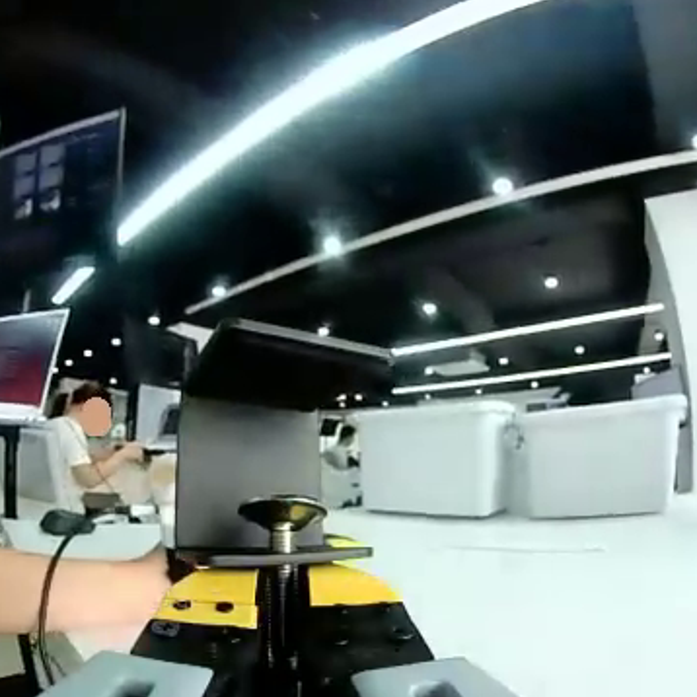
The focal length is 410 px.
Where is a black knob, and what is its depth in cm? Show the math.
Location: (298, 513)
Edge pixels: (240, 513), (326, 513)
Span in pixels = 326 - 240 = 86 px
Real span ≈ 2.3 cm
Depth = focal length · real span / span in pixels = 410 · 2.3 / 86 = 11.0 cm
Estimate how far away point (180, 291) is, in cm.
494.6
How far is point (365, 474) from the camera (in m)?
1.087
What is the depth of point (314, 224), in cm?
363.7
